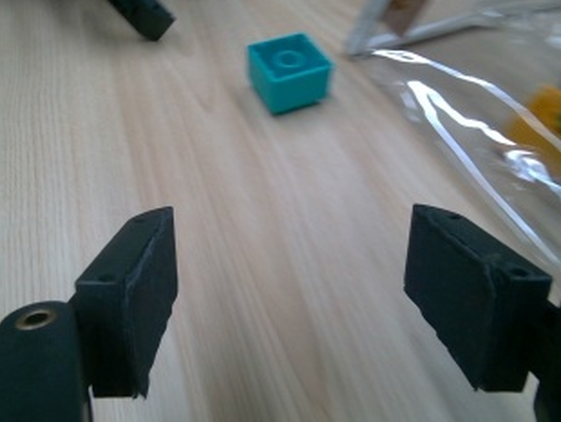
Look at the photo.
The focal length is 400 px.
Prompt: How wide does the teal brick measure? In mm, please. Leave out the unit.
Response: 38

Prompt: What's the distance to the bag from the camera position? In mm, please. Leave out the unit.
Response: 185

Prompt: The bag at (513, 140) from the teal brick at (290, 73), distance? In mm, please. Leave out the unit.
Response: 110

